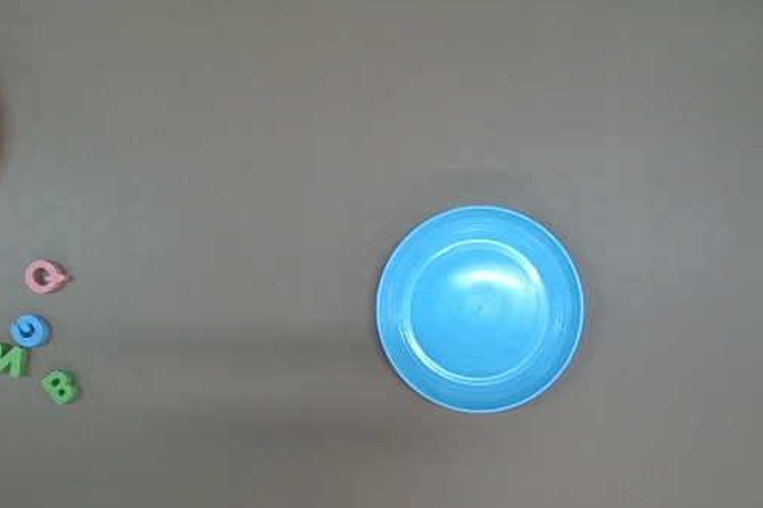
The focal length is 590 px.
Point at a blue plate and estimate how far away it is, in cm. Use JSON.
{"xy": [479, 299], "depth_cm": 57.9}
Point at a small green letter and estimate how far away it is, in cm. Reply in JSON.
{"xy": [8, 357], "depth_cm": 58.9}
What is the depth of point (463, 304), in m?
0.58
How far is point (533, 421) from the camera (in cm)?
58.9
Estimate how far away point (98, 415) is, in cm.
59.7
